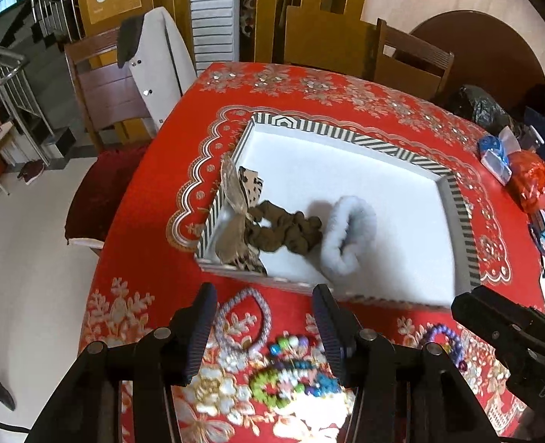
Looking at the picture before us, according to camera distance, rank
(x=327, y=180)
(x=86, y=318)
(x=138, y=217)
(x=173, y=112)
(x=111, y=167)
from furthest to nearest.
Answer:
(x=111, y=167)
(x=173, y=112)
(x=327, y=180)
(x=138, y=217)
(x=86, y=318)

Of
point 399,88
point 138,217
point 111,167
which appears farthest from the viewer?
point 399,88

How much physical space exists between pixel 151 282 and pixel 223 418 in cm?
15.2

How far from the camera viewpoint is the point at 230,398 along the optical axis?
16.2cm

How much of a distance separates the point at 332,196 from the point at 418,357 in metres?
0.235

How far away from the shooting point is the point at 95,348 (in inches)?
2.27

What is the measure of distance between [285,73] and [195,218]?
16.78 inches

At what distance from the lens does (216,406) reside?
157 millimetres

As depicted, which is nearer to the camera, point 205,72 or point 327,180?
point 327,180

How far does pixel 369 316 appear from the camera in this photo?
0.212 meters

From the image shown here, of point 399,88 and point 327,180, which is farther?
point 399,88

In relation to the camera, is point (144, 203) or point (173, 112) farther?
point (173, 112)

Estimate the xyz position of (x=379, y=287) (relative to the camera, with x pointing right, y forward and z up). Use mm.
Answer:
(116, 226, -69)

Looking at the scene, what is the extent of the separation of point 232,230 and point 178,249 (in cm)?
7.5

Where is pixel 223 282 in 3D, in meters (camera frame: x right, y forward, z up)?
(-0.047, 0.219, -0.059)

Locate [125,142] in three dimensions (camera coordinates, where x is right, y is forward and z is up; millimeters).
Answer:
(-874, 1156, 489)

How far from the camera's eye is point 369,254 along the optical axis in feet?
0.808

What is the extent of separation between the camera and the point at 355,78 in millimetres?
509

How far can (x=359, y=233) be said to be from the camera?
0.209 metres

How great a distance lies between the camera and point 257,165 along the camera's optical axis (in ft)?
0.979

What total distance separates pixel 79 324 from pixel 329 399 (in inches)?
45.94

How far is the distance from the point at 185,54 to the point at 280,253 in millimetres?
784

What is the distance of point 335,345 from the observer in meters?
0.077
